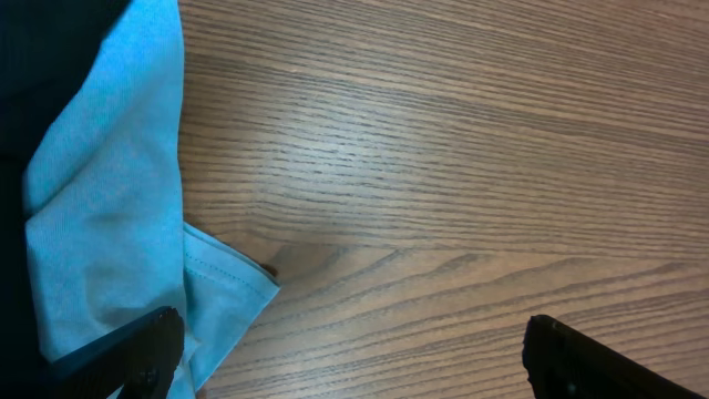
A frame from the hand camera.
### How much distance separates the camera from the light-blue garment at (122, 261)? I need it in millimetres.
160

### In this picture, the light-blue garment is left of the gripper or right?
left

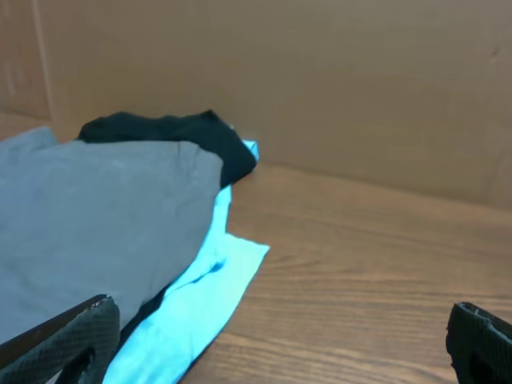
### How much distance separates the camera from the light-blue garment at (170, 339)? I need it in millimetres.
255

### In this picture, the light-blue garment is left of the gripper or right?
left

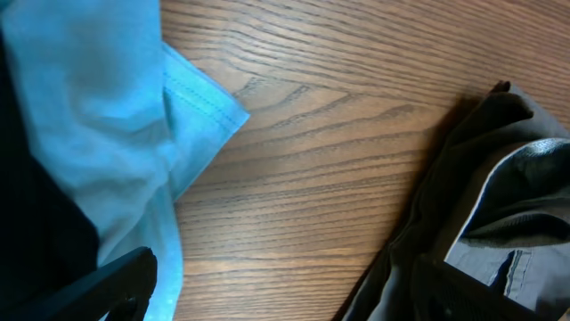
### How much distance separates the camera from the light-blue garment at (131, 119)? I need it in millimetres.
138

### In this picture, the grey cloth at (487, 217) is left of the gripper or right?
right

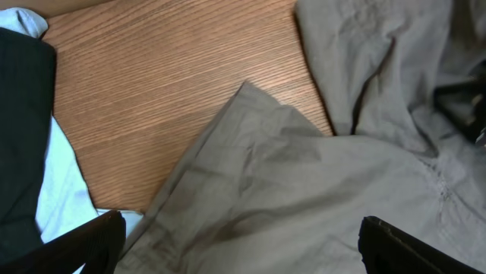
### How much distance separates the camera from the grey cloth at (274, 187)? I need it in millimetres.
305

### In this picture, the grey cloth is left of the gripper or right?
right

